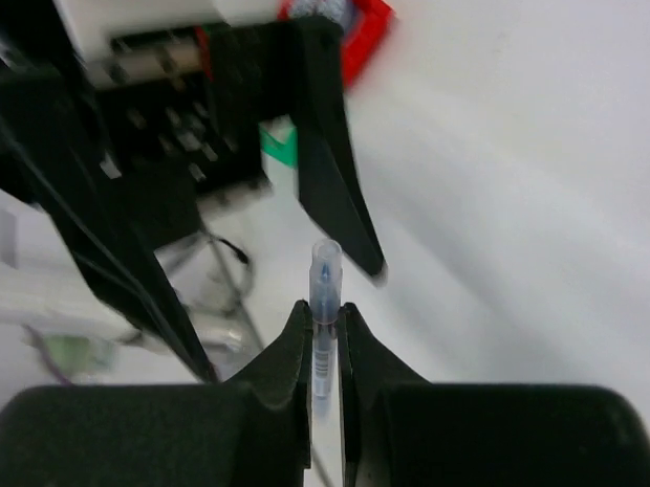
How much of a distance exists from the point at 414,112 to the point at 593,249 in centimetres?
25.8

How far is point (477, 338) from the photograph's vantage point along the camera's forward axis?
0.38 metres

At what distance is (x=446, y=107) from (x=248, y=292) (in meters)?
0.38

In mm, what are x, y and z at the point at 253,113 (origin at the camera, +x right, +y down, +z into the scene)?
(-34, -62, 199)

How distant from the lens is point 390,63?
545 mm

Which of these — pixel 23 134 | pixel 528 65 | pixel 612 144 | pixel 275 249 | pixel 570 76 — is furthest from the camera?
pixel 275 249

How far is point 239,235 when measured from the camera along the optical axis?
68.0cm

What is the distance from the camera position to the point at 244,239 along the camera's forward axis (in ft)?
2.19

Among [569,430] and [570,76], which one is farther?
[570,76]

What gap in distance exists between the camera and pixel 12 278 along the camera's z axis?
42.8 cm

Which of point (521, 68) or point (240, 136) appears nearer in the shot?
point (240, 136)

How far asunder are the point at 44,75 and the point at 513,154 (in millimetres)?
384

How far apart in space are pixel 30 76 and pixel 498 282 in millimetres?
366

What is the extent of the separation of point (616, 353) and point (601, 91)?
0.744 ft

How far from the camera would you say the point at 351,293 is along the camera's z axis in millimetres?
494

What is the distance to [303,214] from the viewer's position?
23.15 inches

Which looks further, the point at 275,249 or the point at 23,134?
the point at 275,249

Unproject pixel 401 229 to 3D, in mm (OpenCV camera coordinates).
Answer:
(86, -15, 468)

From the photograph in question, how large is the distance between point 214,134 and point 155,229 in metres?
0.05

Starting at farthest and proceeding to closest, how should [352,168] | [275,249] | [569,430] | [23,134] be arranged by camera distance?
[275,249]
[352,168]
[23,134]
[569,430]

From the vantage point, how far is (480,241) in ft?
1.32

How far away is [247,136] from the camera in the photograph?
8.13 inches

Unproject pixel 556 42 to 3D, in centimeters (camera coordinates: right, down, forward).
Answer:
(22.7, -19.7, 39.8)
